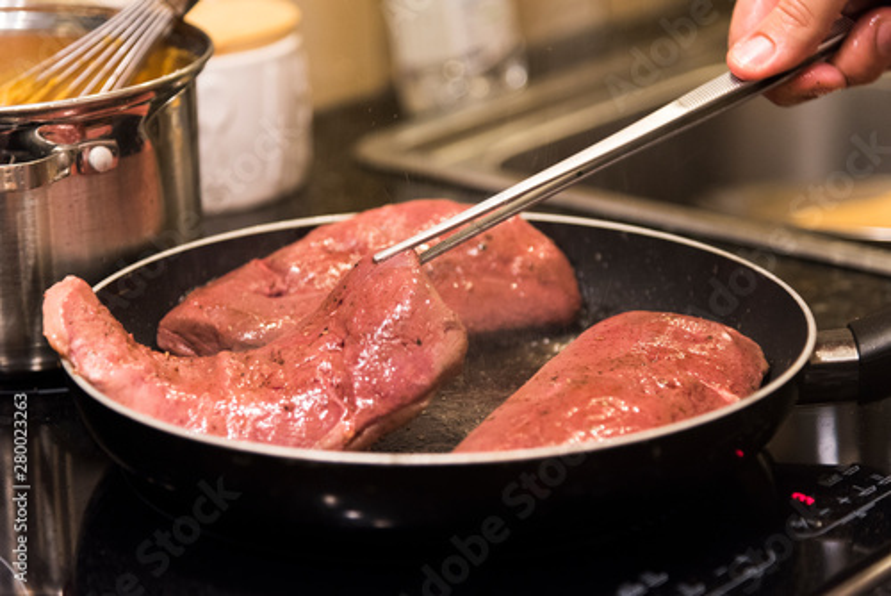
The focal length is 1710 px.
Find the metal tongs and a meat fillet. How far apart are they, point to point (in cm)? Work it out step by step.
Metal tongs: pixel (606, 152), depth: about 69.0 cm
Meat fillet: pixel (289, 372), depth: about 66.1 cm
Gap in the image plane: about 15.3 cm
Depth gap = 69.0 - 66.1 = 2.9 cm
Straight-line distance = sqrt(gap in the image plane^2 + depth gap^2) = sqrt(15.3^2 + 2.9^2) = 15.6 cm
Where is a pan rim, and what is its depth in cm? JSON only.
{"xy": [453, 459], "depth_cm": 58.1}
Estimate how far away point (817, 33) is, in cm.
73.5
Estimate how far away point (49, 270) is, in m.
0.74
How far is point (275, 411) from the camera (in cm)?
64.3
